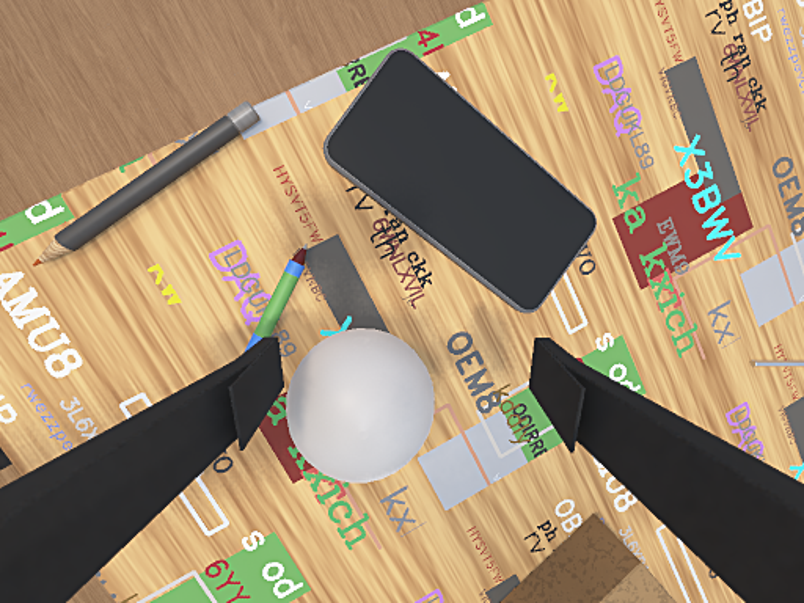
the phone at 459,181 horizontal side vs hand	right
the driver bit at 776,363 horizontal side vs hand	right
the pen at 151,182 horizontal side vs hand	left
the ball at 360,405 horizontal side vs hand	left
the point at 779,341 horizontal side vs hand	right
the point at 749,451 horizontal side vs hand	right
